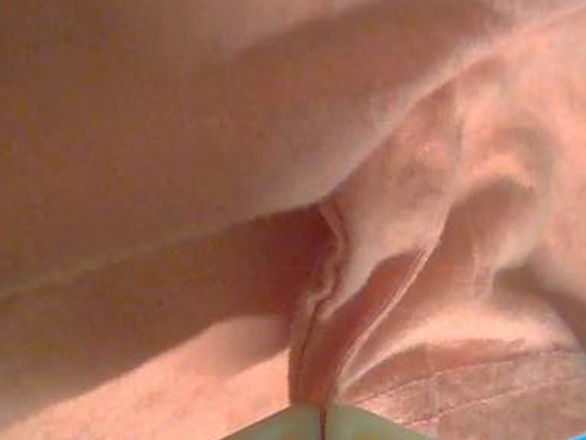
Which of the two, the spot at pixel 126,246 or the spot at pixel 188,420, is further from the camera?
The spot at pixel 188,420.
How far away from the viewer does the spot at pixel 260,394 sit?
~12.1 centimeters.
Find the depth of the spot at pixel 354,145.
~8.8 centimeters.
